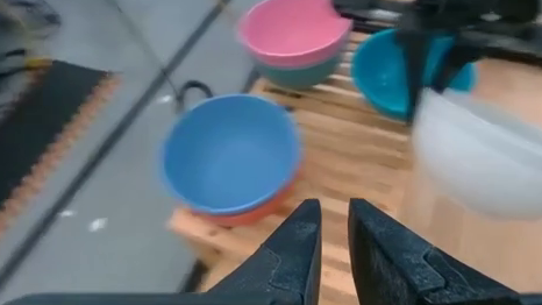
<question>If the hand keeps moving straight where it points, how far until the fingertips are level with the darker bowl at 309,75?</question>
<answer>About 15.8 in along the axis.</answer>
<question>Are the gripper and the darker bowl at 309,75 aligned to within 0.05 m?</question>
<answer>yep</answer>
